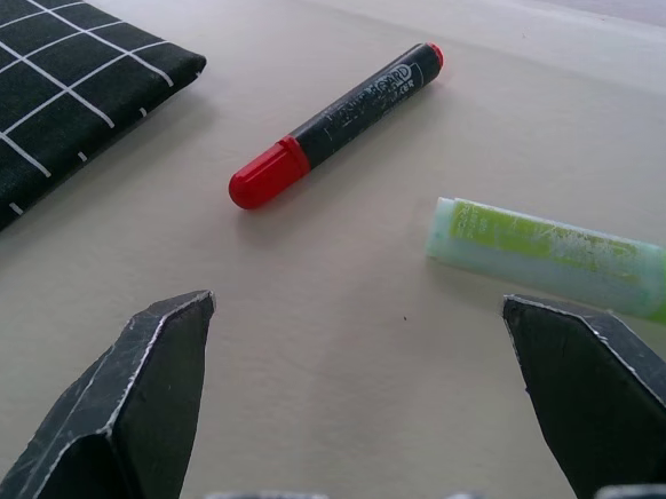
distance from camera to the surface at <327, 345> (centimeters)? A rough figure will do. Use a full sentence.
From the viewpoint of this photo, the surface at <327, 345> is 16 centimetres away.

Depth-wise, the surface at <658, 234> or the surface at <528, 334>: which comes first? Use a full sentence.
Comparing how far the surface at <658, 234> and the surface at <528, 334> are from the camera, the nearer is the surface at <528, 334>.

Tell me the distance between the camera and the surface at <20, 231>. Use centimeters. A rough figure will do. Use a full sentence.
The estimated depth of the surface at <20, 231> from the camera is 19 centimetres.

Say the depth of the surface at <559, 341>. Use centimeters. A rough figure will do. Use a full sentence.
The estimated depth of the surface at <559, 341> from the camera is 8 centimetres.

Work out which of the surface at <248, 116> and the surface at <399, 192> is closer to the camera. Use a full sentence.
Between the surface at <399, 192> and the surface at <248, 116>, the nearer to the camera turns out to be the surface at <399, 192>.

